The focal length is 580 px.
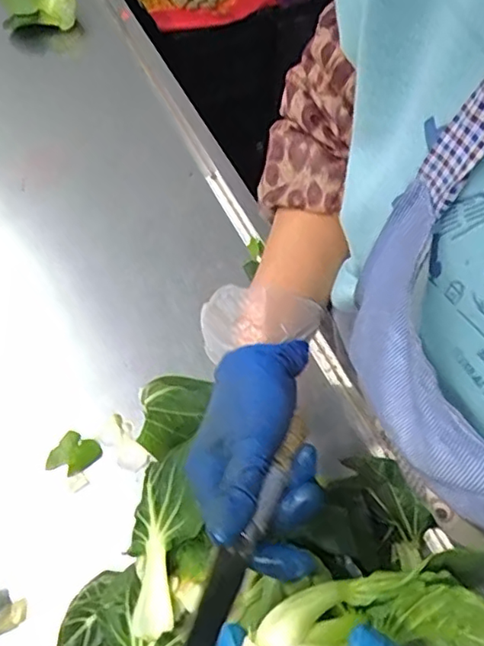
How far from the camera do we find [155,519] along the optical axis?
0.406m

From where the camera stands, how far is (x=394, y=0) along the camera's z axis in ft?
0.850

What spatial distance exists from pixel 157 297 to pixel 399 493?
0.280m

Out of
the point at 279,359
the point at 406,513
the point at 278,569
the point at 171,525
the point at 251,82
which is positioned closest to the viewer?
the point at 278,569

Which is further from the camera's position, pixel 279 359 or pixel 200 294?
pixel 200 294

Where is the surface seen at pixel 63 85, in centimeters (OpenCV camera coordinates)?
(-24.1, -32.1, 77.6)

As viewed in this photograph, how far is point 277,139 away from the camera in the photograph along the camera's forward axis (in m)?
0.418

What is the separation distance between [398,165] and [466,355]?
0.098 metres

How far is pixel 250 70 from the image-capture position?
4.661ft

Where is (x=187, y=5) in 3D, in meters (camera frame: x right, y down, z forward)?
(-0.112, -0.646, 1.176)

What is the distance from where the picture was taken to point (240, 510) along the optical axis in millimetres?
292

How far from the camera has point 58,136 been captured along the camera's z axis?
0.790 metres

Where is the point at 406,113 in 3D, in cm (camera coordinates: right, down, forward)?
(7.8, -10.0, 28.0)

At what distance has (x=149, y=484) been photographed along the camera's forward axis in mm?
424

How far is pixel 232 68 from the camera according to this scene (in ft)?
4.521

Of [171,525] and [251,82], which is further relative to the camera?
[251,82]

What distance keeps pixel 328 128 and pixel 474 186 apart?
16.7 cm

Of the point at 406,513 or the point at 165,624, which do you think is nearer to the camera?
the point at 165,624

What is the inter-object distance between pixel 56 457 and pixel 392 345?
1.031ft

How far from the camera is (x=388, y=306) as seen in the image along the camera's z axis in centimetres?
30.8

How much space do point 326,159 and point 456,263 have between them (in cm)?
16.2

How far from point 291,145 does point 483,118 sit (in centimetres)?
19.4

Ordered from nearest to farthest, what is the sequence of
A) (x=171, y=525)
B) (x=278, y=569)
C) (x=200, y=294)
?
(x=278, y=569) < (x=171, y=525) < (x=200, y=294)
